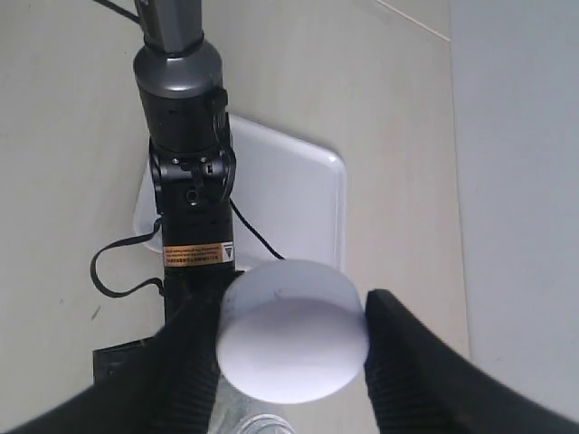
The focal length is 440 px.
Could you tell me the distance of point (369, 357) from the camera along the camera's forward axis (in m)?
0.110

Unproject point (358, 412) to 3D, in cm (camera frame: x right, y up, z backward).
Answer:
(1.0, -3.1, -6.5)

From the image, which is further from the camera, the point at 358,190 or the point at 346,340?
the point at 358,190

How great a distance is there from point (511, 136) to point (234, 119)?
0.412 meters

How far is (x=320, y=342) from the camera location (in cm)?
8.8

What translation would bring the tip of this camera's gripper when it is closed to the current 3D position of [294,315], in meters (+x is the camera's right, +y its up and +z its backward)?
(0.000, 0.007, 0.019)

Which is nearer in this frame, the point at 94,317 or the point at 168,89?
the point at 168,89

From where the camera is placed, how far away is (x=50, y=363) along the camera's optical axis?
398 millimetres

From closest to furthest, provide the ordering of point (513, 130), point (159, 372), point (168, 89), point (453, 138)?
point (159, 372) → point (168, 89) → point (513, 130) → point (453, 138)

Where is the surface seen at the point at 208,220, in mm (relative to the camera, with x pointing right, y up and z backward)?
(-61, -16, -344)

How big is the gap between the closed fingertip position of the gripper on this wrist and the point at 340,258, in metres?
0.455

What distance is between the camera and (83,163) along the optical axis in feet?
1.555

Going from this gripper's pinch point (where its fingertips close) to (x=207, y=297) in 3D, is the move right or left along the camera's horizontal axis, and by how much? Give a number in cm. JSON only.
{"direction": "left", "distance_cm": 2.1}

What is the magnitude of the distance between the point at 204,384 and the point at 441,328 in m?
0.577

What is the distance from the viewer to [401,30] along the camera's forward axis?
2.666ft

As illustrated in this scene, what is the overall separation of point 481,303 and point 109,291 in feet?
1.594

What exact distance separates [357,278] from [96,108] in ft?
1.228

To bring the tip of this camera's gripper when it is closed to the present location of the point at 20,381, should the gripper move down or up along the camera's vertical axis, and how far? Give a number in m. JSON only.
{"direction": "down", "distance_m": 0.122}

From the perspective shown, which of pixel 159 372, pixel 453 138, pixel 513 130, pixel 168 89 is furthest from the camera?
pixel 453 138

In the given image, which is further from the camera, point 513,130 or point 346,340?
point 513,130

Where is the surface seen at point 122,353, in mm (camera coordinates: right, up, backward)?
(-122, -113, -332)

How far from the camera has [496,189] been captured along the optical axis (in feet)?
2.180

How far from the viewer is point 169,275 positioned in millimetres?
346

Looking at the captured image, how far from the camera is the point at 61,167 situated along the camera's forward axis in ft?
1.516

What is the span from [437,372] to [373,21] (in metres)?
0.794

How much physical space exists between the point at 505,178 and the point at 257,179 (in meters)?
0.369

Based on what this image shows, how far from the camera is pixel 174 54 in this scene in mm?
273
